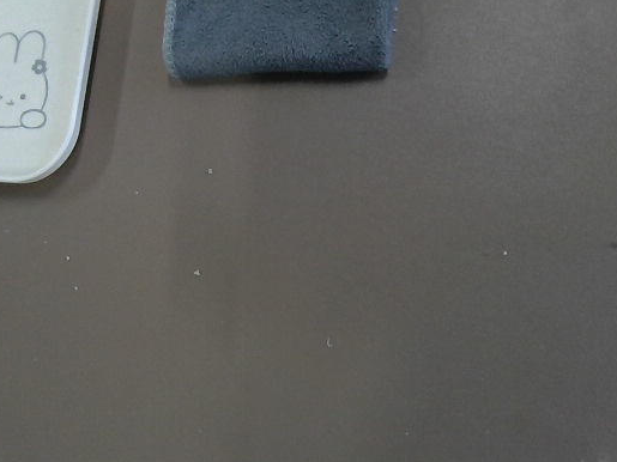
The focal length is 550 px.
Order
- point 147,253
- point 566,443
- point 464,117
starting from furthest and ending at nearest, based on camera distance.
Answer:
1. point 147,253
2. point 464,117
3. point 566,443

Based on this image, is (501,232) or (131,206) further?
(131,206)

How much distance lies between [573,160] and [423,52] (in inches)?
3.56

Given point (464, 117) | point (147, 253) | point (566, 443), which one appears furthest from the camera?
point (147, 253)

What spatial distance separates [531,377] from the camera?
0.815 ft

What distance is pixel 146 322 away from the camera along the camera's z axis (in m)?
0.295

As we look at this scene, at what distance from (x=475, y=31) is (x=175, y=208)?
18.0 cm

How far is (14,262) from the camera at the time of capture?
1.050 feet

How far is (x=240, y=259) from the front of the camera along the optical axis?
289 millimetres

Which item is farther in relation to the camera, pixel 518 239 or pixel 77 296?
pixel 77 296

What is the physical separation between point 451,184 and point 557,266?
0.199 ft

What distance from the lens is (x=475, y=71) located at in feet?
0.912

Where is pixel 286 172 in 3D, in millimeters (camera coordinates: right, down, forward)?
(-11, -30, 291)

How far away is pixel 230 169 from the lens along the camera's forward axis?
299 millimetres

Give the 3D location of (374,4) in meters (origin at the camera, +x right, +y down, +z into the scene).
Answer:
(0.033, -0.115, 0.284)

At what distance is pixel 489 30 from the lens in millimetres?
280

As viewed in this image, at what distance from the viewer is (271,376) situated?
0.275 meters

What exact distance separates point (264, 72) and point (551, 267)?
177 mm

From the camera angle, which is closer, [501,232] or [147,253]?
[501,232]

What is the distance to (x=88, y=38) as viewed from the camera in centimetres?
32.6

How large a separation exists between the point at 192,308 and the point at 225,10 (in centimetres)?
16.4

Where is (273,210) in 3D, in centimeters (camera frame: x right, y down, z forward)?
(-1.8, -1.1, 28.9)

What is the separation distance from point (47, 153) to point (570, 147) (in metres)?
0.283
